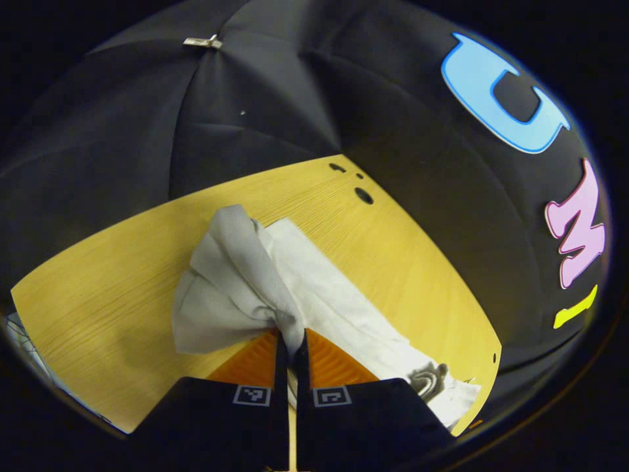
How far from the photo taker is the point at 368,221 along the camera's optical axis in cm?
38.2

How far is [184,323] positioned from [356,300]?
181 millimetres

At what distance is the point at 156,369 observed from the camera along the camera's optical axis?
89 mm

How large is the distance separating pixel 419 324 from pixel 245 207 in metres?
0.33

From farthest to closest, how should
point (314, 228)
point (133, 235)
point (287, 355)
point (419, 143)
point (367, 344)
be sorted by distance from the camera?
1. point (419, 143)
2. point (314, 228)
3. point (367, 344)
4. point (133, 235)
5. point (287, 355)

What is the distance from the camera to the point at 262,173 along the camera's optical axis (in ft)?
1.00

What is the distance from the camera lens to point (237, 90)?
0.37m

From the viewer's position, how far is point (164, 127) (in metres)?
0.36

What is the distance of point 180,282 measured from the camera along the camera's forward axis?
0.450 ft

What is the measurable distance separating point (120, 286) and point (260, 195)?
209mm

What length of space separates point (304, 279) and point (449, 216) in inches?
17.27

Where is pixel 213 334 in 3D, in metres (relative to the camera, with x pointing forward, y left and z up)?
(0.119, 0.068, -0.078)

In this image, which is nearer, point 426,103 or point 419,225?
point 426,103

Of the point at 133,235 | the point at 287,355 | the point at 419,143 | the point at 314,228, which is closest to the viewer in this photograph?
the point at 287,355

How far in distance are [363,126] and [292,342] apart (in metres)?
0.53

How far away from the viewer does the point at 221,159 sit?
1.764 ft

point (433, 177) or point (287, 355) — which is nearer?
point (287, 355)

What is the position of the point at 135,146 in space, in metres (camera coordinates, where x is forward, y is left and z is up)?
(0.343, 0.449, 0.270)

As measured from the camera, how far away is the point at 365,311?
0.23 metres

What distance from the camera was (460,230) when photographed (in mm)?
447

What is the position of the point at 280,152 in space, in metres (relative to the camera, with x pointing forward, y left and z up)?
(0.574, 0.095, 0.283)

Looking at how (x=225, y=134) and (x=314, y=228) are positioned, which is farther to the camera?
(x=225, y=134)

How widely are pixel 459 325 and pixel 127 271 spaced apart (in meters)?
0.61
